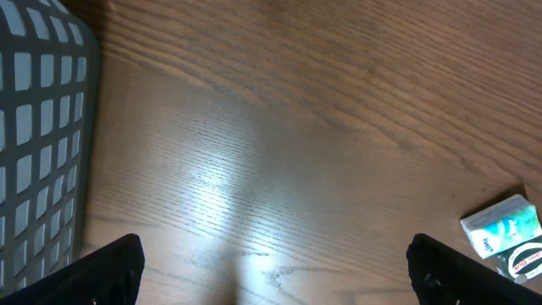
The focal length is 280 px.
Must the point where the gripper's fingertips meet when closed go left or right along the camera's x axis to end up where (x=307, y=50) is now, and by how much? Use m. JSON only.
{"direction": "right", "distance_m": 0.037}

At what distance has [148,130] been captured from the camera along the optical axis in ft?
0.98

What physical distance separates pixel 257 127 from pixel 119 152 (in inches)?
6.10

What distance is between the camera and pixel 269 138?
309mm

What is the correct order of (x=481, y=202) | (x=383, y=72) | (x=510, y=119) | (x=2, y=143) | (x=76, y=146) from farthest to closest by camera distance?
(x=481, y=202), (x=510, y=119), (x=383, y=72), (x=76, y=146), (x=2, y=143)

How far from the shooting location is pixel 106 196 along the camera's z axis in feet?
1.05

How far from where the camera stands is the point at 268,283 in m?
0.37

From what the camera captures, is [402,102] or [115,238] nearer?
[402,102]

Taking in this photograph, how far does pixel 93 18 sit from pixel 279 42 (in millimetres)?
181

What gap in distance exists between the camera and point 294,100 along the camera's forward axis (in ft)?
0.98

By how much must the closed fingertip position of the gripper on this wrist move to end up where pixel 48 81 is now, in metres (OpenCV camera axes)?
(-0.160, -0.085, 0.100)

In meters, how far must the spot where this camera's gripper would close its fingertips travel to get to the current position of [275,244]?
0.27

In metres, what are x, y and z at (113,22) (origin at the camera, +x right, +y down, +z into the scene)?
(-0.154, -0.127, 0.265)

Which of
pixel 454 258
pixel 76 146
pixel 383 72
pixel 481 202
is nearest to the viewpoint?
pixel 454 258

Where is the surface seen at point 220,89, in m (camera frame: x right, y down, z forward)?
(-0.055, -0.067, 0.290)

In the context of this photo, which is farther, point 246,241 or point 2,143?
point 246,241

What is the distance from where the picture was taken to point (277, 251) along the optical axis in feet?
1.16

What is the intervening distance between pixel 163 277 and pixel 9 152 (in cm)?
24.9

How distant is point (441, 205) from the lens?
34.9 cm

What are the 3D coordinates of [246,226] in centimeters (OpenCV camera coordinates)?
(-3.3, 9.1, 34.1)

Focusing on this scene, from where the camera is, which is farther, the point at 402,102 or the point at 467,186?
the point at 467,186

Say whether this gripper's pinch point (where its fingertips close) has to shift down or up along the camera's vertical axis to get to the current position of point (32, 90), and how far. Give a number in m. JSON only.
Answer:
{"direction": "up", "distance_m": 0.075}

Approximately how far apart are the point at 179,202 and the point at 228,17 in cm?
21.1

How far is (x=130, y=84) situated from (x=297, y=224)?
24.7 cm

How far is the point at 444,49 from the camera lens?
0.953ft

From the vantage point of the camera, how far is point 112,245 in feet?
0.27

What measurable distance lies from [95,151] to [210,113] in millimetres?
136
